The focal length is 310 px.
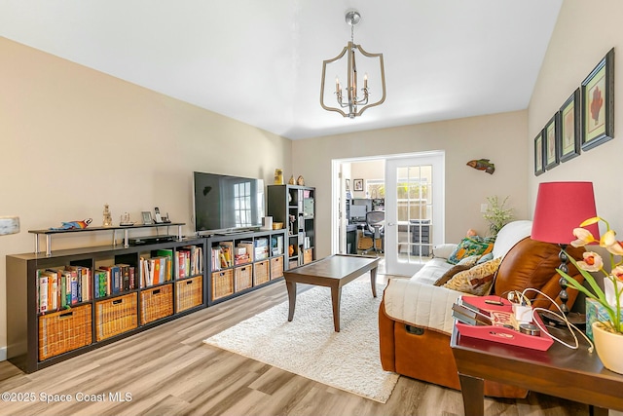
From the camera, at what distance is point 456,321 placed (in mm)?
1329

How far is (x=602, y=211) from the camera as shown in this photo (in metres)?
1.65

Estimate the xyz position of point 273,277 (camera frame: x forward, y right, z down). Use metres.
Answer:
(4.63, -0.58, 1.04)

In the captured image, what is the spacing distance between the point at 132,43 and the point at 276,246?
3.12 metres

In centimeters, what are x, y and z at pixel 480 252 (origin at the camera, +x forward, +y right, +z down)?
(336, 185, 49)

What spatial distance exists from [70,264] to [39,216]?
1.54 feet

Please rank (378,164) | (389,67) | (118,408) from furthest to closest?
(378,164) > (389,67) > (118,408)

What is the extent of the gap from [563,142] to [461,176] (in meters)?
2.26

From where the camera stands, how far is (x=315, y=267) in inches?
132

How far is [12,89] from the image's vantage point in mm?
2418

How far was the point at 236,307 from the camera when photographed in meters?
3.56

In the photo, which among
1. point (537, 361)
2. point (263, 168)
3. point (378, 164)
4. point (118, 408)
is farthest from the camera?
point (378, 164)

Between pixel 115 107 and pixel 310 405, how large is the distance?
10.5 ft

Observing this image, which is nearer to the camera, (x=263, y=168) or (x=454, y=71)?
(x=454, y=71)

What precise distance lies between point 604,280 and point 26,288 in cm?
330

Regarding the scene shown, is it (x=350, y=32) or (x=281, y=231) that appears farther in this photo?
(x=281, y=231)

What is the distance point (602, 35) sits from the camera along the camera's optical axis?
61.3 inches

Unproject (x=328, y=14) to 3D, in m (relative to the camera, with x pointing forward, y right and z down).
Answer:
(2.34, 0.13, -1.48)

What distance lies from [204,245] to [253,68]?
6.56ft

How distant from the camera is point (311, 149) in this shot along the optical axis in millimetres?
5691

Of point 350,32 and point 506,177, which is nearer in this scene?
point 350,32

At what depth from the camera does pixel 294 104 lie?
13.3 feet

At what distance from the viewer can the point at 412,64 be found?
304 cm
